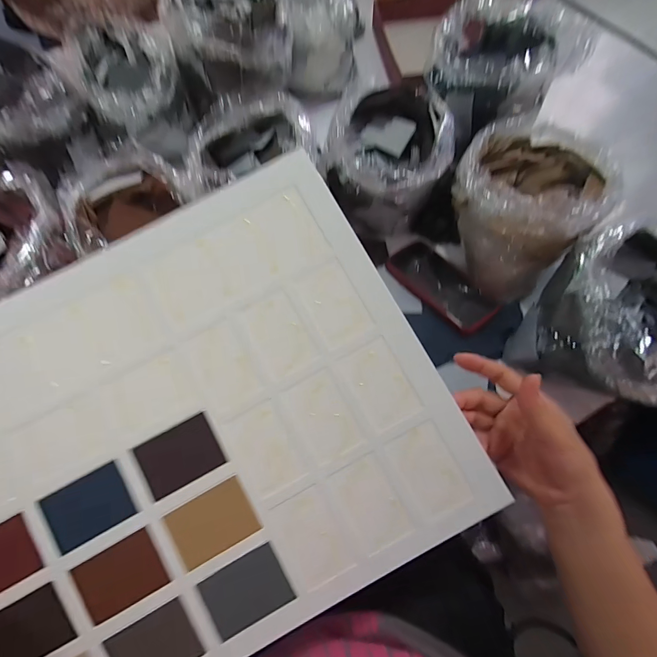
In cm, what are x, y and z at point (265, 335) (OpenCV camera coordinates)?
(-5.6, 0.6, 32.0)

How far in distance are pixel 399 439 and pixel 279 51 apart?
0.638 meters

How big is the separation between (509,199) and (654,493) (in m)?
1.167

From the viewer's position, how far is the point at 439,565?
44.5 cm

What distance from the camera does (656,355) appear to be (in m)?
0.376

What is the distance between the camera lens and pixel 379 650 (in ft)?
1.062

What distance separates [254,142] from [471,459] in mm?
499

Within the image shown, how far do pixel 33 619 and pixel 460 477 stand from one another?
1.167ft

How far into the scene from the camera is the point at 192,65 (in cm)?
58.3

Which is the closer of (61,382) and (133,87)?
(61,382)

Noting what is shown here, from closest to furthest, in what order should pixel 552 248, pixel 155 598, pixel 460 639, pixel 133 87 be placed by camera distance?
pixel 155 598
pixel 460 639
pixel 552 248
pixel 133 87

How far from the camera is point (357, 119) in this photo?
0.531m

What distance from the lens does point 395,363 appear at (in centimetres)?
30.7

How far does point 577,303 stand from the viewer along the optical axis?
427 mm

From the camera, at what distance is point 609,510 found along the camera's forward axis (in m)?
0.288

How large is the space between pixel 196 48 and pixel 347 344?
56.2 centimetres

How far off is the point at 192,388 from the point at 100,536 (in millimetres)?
136

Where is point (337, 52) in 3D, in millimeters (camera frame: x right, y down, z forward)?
(17, -524, 686)

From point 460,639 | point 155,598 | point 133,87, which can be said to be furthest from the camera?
point 133,87

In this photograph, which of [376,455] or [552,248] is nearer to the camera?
[376,455]

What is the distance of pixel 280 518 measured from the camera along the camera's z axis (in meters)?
0.296

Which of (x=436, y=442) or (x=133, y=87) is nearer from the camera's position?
(x=436, y=442)

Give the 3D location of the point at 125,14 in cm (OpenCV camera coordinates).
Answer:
(-51.6, -80.0, 91.7)
